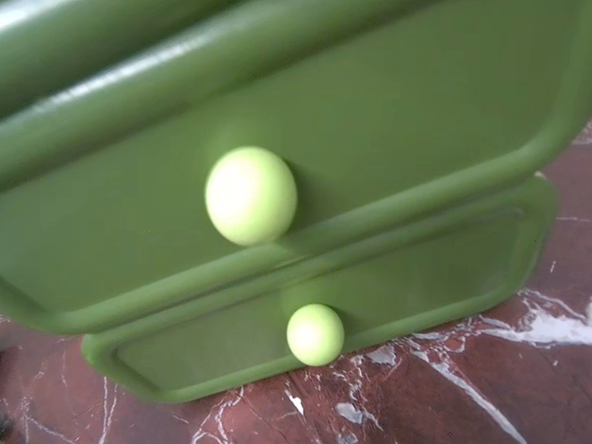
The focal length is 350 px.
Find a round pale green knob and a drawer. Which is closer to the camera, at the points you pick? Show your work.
Round pale green knob: at (252, 197), depth ≈ 8.6 cm
Drawer: at (433, 271), depth ≈ 14.1 cm
Depths: 8.6 < 14.1
Closer to the camera: round pale green knob
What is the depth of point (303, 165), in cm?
9.6
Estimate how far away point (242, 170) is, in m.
0.09
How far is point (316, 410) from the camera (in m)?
0.17
